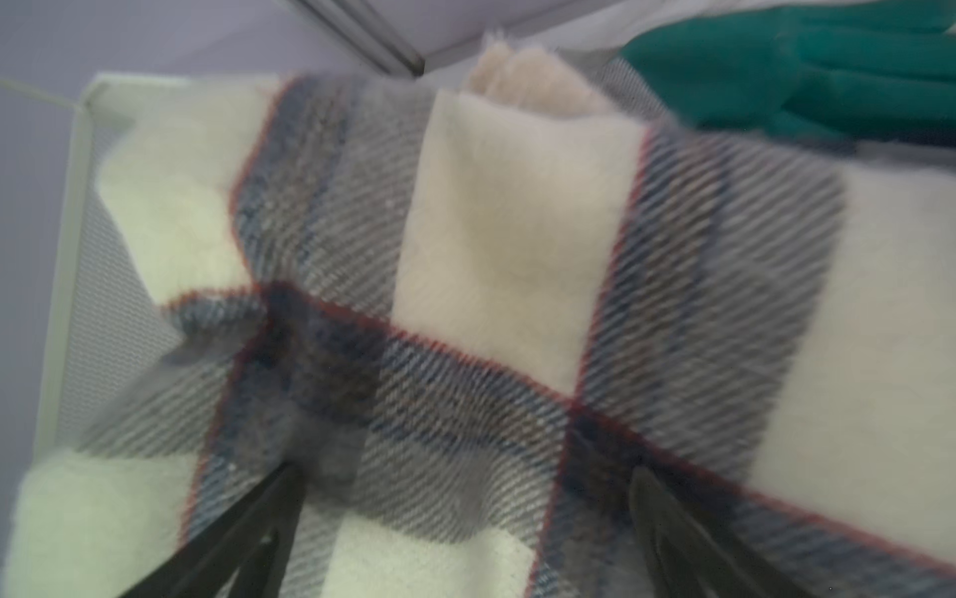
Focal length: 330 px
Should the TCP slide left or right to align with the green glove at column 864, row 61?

Pretty sure it's right.

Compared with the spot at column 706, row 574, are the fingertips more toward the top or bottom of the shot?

The fingertips are closer to the top edge than the spot at column 706, row 574.

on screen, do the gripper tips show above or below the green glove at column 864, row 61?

The gripper tips appear below the green glove at column 864, row 61 in the photo.

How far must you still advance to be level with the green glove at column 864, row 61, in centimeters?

Something like 13.8 cm.

